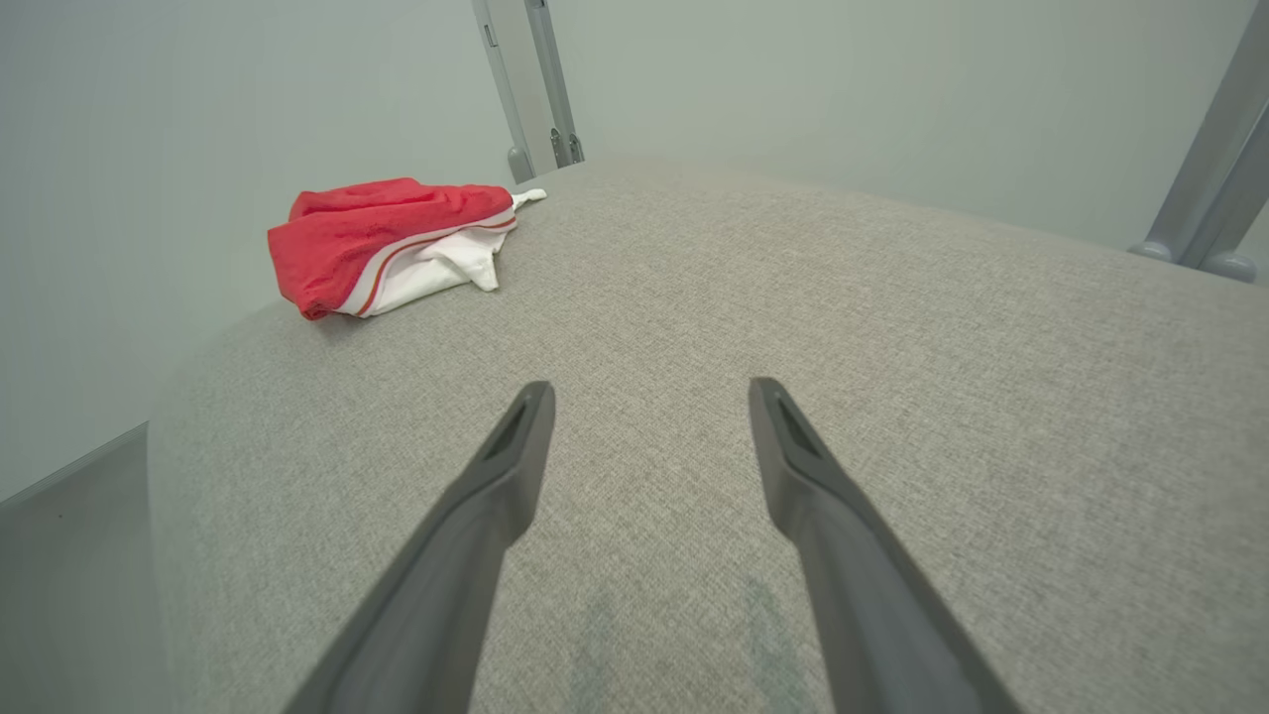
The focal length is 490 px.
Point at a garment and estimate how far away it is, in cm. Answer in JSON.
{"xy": [368, 249], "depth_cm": 31.2}
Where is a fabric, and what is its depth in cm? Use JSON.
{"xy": [1019, 368], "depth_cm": 19.3}
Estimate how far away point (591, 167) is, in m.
0.506
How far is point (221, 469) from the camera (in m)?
0.256
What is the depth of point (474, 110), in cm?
91.1
